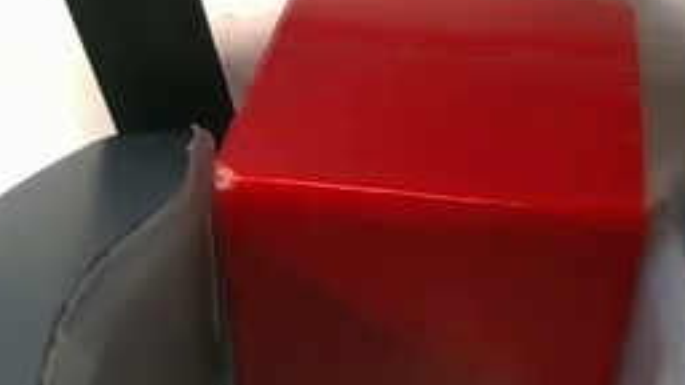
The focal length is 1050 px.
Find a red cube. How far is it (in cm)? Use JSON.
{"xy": [434, 156], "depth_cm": 10.0}
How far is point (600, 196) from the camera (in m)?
0.09
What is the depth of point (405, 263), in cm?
10.2
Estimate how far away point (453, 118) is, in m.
0.10
